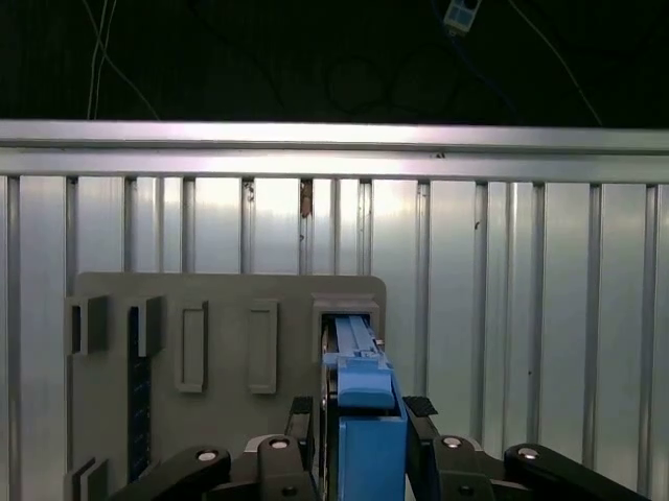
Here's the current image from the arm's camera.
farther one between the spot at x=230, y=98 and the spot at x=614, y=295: The spot at x=230, y=98
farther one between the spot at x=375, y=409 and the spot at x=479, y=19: The spot at x=479, y=19
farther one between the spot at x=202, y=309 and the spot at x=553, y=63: The spot at x=553, y=63
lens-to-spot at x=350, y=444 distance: 125 mm
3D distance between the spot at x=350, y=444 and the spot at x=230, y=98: 1092 mm
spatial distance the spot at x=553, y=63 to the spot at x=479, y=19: 230 mm
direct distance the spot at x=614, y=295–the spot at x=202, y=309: 281 mm
